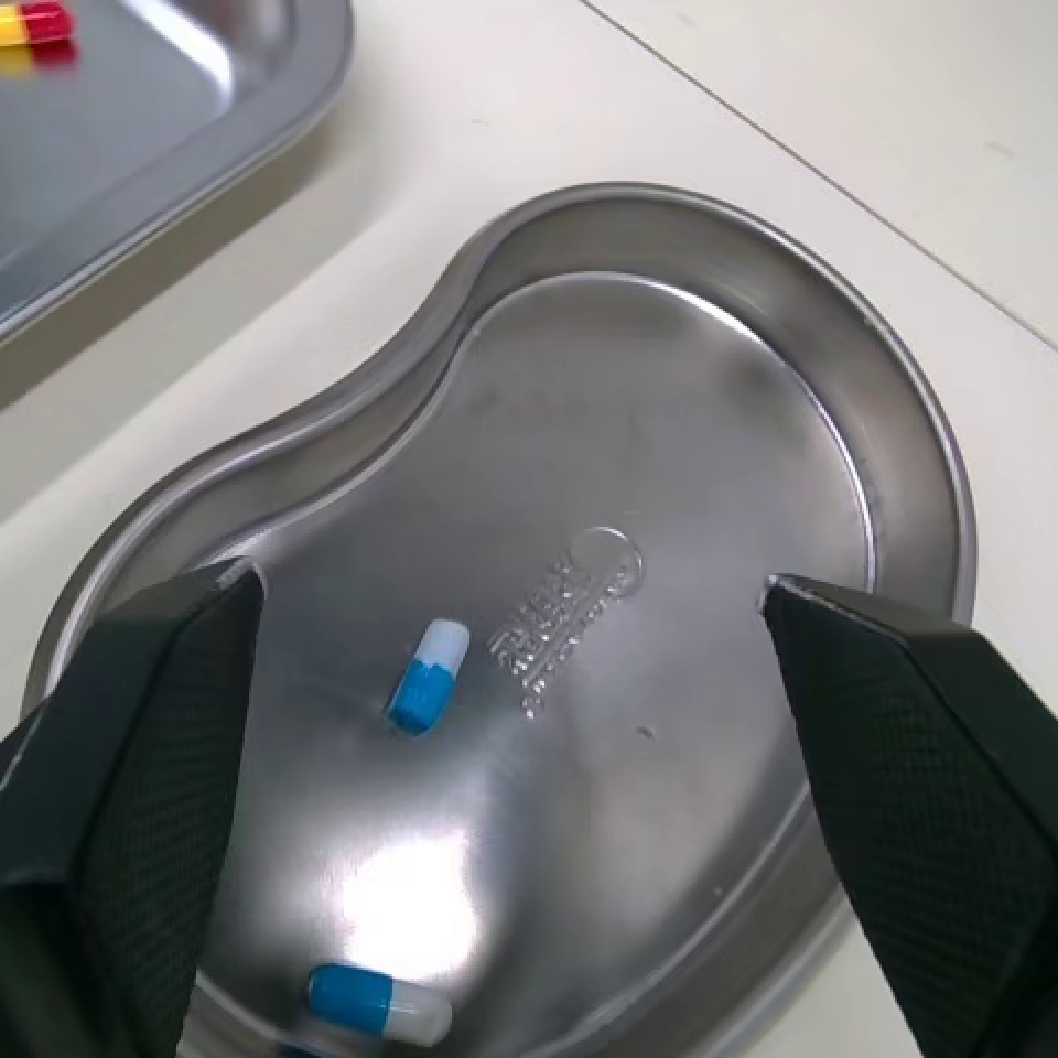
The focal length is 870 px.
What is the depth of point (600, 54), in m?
0.225
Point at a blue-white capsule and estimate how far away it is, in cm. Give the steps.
Pixel: (364, 1001)
Opposite edges: (309, 988), (450, 1023)
Apparent span = √((450 − 309)² + (1023 − 988)²) = 145 px
True span ≈ 2.1 cm
Depth = focal length × true span ÷ apparent span = 870 × 2.1 ÷ 145 = 12.6 cm
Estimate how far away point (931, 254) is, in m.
0.222
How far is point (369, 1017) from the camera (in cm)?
12.0
